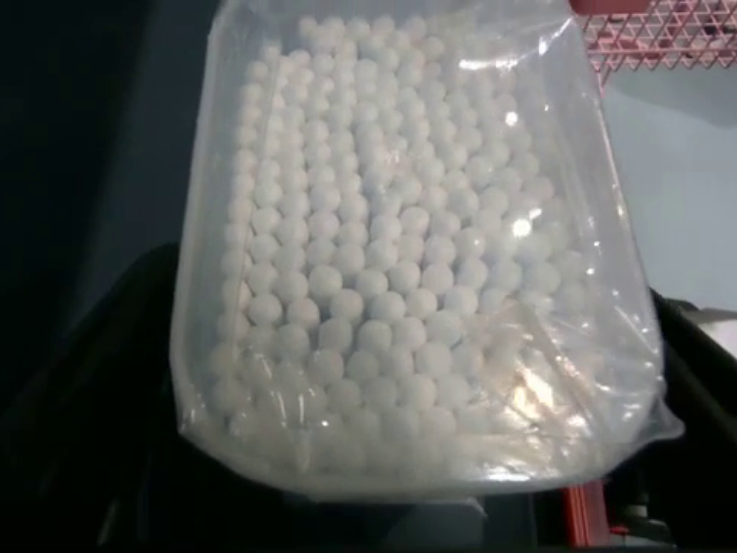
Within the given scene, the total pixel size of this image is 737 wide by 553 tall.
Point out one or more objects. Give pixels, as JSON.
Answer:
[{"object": "red wire basket", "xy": [688, 36]}]

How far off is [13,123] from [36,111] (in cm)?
1.1

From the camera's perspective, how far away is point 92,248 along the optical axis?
0.550 ft

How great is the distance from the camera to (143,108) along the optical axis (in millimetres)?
190

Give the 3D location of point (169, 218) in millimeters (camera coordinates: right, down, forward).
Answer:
(-70, -20, 174)

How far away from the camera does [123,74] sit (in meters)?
0.194

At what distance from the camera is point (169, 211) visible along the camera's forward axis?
175 millimetres

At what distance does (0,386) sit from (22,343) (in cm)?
1.4

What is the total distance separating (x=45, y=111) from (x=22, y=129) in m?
0.011

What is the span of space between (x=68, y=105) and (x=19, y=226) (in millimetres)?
52

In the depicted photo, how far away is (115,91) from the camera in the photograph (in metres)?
0.191

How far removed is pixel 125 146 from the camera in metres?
0.183

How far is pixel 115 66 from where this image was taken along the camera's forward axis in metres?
0.195

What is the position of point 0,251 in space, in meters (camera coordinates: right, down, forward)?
(-0.129, -0.009, 0.168)

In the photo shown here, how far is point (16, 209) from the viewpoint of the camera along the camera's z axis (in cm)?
17.3
